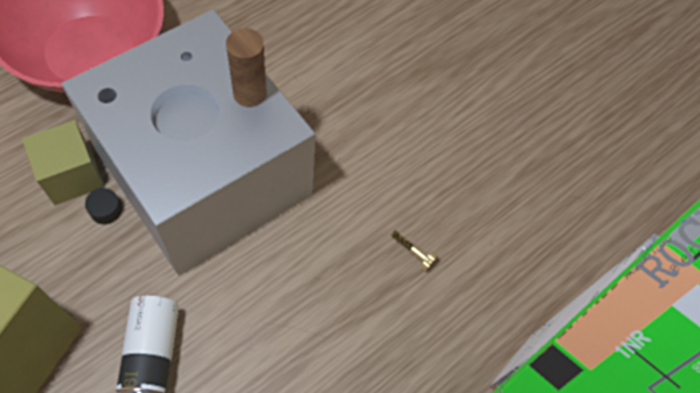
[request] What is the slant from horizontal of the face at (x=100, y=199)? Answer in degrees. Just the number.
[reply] 0
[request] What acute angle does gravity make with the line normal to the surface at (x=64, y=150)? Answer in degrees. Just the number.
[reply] 0
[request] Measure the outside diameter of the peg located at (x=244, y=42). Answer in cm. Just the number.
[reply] 2
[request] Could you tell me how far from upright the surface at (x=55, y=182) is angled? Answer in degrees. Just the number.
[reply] 1
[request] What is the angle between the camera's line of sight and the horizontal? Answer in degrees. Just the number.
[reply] 62
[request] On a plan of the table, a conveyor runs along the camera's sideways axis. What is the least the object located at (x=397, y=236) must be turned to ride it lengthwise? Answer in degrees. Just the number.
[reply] 40
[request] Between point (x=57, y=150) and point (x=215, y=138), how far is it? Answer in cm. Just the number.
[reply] 11
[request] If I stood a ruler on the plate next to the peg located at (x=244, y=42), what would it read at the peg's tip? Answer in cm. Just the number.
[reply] 4
